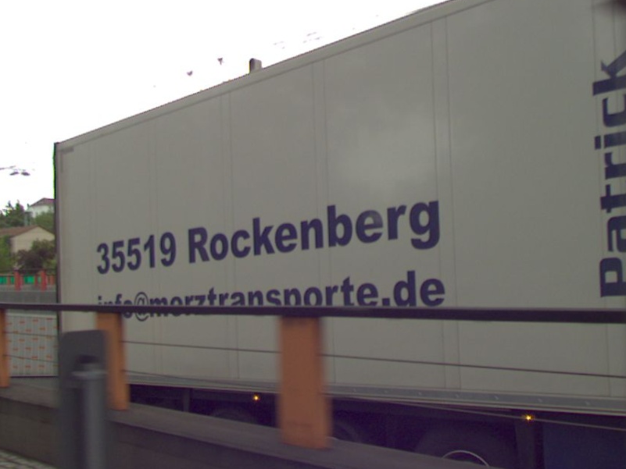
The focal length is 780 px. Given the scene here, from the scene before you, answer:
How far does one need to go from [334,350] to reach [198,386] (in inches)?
143

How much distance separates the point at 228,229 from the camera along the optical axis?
7.27 metres

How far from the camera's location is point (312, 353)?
4128 mm

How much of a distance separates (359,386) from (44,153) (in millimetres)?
5701

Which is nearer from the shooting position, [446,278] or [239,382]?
[446,278]

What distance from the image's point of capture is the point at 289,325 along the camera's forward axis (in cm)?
424

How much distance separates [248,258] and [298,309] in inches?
113

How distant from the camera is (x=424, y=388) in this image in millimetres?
5563

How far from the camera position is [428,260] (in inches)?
225

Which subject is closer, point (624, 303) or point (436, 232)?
point (624, 303)

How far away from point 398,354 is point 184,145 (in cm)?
459

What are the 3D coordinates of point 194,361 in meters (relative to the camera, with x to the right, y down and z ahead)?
(-1.16, 1.23, 7.58)

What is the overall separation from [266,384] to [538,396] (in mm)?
2578

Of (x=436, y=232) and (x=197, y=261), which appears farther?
(x=197, y=261)

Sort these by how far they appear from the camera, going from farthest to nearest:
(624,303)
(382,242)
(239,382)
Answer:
(239,382) → (382,242) → (624,303)

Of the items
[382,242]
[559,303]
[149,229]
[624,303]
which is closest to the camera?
[624,303]

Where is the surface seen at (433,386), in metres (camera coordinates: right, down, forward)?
(0.87, 1.08, 5.63)

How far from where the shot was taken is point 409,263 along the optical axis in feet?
19.1

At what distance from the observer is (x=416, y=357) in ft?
11.9

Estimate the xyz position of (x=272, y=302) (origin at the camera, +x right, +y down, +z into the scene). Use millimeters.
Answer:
(-230, 375, 4374)

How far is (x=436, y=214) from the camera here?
18.6ft

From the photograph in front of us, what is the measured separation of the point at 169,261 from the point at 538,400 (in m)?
4.13

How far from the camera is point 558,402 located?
4987 millimetres
